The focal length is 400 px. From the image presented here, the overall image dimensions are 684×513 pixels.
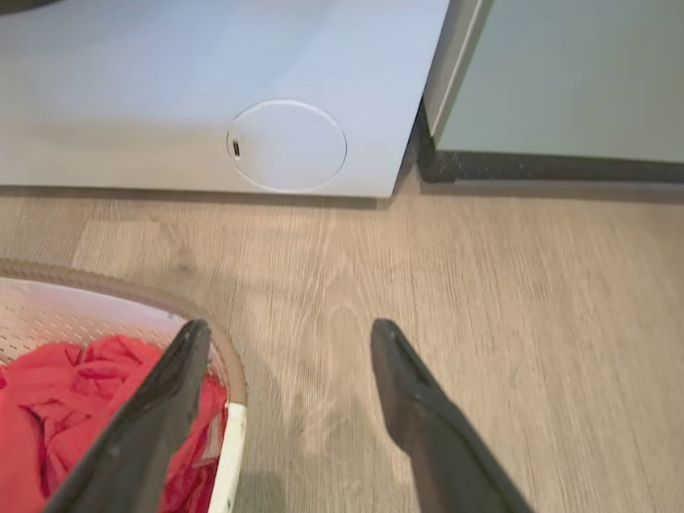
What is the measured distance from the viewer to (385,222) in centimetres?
45.8

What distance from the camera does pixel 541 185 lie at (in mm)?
508

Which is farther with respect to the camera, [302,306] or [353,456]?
[302,306]

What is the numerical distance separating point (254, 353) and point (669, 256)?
456mm

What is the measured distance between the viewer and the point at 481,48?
1.005ft

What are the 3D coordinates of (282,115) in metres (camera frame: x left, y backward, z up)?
(0.050, -0.332, 0.118)

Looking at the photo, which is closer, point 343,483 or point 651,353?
point 343,483

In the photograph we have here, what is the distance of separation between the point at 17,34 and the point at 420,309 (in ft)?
1.33

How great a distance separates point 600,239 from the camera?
47.7 cm

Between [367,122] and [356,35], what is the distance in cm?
7.8

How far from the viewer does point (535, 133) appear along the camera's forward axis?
15.15 inches

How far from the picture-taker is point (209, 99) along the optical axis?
313 mm

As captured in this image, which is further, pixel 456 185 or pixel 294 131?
pixel 456 185

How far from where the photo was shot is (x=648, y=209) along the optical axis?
0.51m

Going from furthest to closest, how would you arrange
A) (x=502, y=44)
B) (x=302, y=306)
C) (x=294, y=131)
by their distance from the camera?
(x=302, y=306) > (x=294, y=131) > (x=502, y=44)

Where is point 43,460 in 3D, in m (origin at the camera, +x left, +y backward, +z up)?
(0.206, -0.244, -0.142)

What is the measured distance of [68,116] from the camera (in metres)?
0.32

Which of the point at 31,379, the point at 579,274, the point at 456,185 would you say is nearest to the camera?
the point at 31,379

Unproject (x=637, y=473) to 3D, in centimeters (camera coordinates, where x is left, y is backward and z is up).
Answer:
(-24.4, -35.3, -18.0)

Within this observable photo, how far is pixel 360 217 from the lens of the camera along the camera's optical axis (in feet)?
1.50

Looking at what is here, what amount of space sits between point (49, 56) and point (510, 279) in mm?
459

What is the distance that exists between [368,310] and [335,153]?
15.5 cm

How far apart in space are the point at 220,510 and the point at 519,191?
461mm
